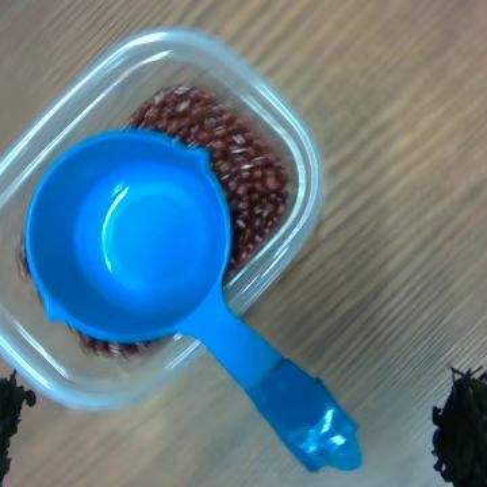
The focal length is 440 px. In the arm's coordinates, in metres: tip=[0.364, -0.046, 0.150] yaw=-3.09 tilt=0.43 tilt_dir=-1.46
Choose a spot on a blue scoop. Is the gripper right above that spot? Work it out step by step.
Blue scoop: at (127, 232)
Spot straight below the gripper: (240, 331)
Error right in the picture ≈ -0.059 m
Error up in the picture ≈ 0.039 m
Picture right, in the arm's axes = (cos(yaw), sin(yaw)) = (cos(-3.09), sin(-3.09)) = (-0.999, -0.052)
Picture up, in the arm's axes = (-sin(yaw), cos(yaw)) = (0.052, -0.999)
Move = error right × picture right + error up × picture up = -0.059 × (-0.999, -0.052) + 0.039 × (0.052, -0.999) = (0.061, -0.036) m
Target = tip + move = (0.364, -0.046) + (0.061, -0.036) = (0.425, -0.082) m
Distance to move = √(0.061² + (-0.036)²) = 0.071 m
Lined up (within 0.02 m)? 0.071 ≥ 0.02, so no
